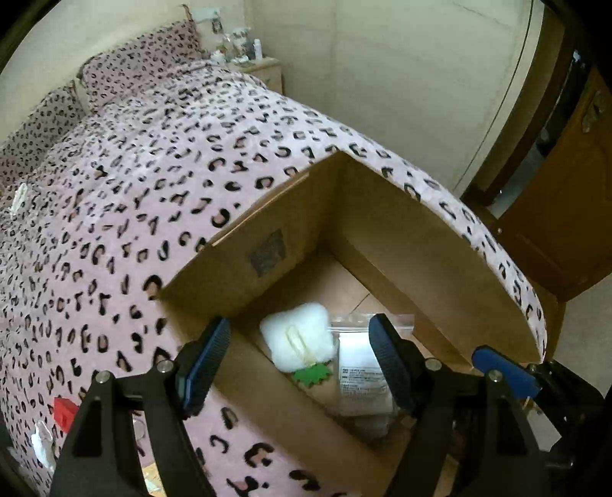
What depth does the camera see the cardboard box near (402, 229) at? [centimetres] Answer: 16.0 cm
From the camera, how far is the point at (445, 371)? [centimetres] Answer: 6.6 cm
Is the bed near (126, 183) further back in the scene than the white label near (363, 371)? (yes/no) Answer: yes
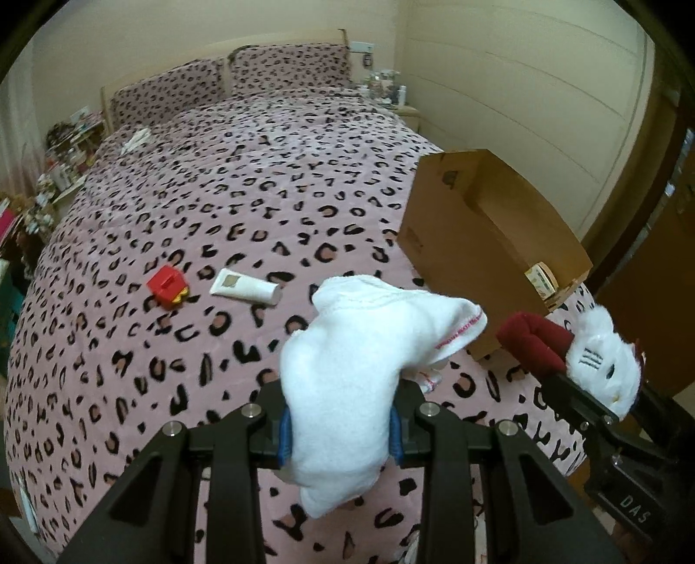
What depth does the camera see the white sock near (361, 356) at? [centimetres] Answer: 8.5 cm
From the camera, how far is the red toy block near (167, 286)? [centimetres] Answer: 33.4 cm
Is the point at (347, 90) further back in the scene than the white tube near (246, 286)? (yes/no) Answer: yes
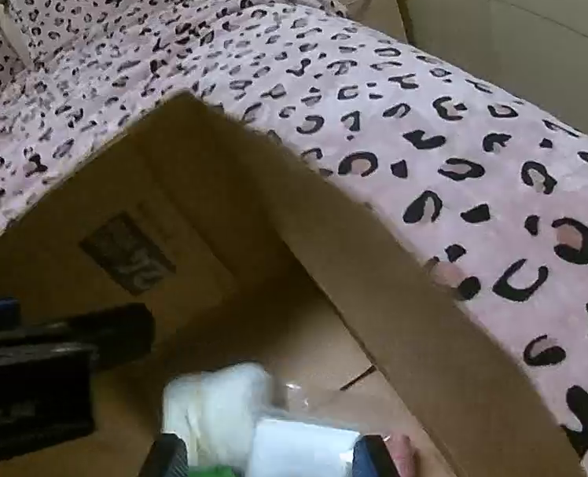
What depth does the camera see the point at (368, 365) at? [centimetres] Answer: 27.9 cm
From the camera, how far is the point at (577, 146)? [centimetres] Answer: 35.4 cm
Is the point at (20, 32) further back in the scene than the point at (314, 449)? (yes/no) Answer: yes
